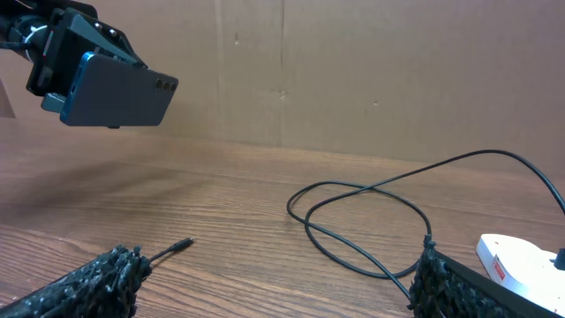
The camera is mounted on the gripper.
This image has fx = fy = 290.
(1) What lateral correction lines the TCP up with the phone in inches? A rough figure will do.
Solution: Roughly 7 in to the left for the phone.
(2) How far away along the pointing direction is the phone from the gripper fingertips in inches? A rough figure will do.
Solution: 10 in ahead.
